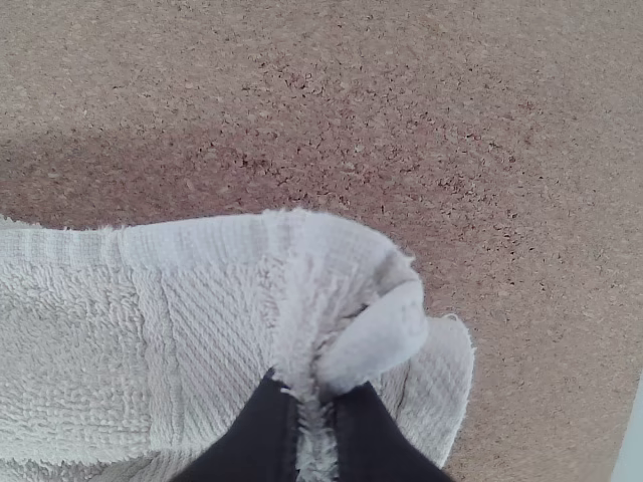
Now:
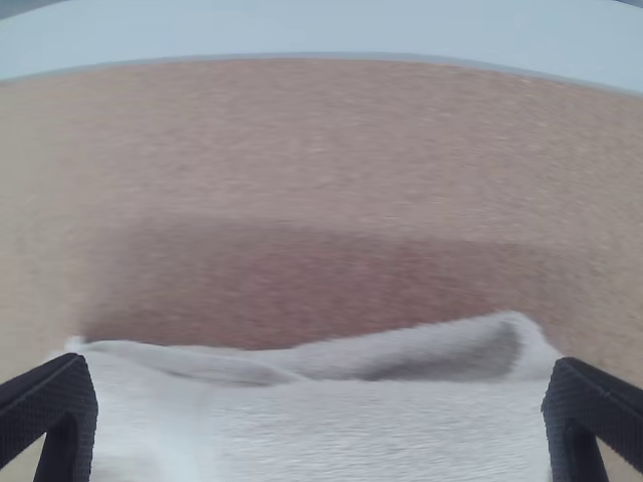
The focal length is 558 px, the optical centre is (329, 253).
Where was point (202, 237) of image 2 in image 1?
out of view
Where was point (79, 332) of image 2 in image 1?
out of view
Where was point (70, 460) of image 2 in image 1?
on the gripper
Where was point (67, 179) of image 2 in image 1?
out of view
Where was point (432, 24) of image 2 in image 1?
out of view
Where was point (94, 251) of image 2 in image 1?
out of view
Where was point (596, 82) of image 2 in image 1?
out of view
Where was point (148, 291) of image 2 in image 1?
out of view
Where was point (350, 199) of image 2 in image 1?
out of view
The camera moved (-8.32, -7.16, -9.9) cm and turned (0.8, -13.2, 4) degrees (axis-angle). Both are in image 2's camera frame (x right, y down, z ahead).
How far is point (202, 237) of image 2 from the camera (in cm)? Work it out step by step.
Same point in image 1: out of view, so can't triangulate
Depth ≈ 25.6 cm
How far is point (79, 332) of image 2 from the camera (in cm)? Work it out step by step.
Same point in image 1: out of view, so can't triangulate
Depth ≈ 26.4 cm
